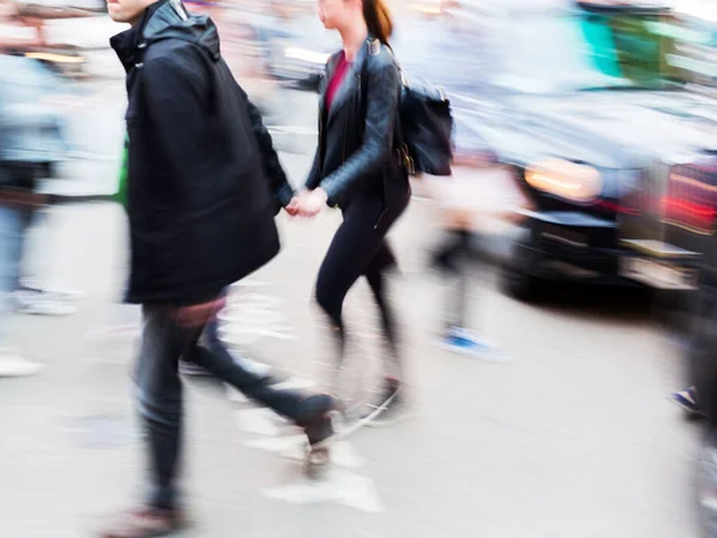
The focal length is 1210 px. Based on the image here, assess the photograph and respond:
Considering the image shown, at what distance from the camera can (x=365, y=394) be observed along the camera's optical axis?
5.29 m

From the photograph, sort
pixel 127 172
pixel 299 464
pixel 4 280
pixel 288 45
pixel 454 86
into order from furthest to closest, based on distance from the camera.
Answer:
pixel 288 45 > pixel 454 86 > pixel 4 280 > pixel 299 464 > pixel 127 172

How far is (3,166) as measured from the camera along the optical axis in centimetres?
551

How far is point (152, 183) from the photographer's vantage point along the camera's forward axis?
3.55m

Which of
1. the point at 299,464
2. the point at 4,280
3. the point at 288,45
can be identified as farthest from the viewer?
the point at 288,45

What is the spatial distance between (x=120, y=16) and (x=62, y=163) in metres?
2.75

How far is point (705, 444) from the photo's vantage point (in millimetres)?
3835

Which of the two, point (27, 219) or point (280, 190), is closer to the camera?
point (280, 190)

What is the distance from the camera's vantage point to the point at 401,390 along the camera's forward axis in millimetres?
5284

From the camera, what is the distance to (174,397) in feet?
12.4

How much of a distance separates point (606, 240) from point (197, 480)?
10.2 ft

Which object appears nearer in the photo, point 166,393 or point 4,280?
point 166,393

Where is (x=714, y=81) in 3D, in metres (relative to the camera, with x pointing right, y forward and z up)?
(2.48, 8.48, 1.31)

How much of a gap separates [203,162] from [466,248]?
2.83 metres

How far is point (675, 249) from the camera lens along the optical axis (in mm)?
6091

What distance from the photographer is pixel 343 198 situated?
14.8 feet

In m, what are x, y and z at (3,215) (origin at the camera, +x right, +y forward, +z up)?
(-1.68, 5.71, 0.25)

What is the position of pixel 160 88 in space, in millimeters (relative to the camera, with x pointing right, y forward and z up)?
(-567, 3474, 519)

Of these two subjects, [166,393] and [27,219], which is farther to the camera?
[27,219]

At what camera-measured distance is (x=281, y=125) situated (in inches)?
524

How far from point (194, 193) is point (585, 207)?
362cm

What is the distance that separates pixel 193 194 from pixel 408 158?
59.9 inches

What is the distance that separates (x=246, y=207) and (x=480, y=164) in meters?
3.09
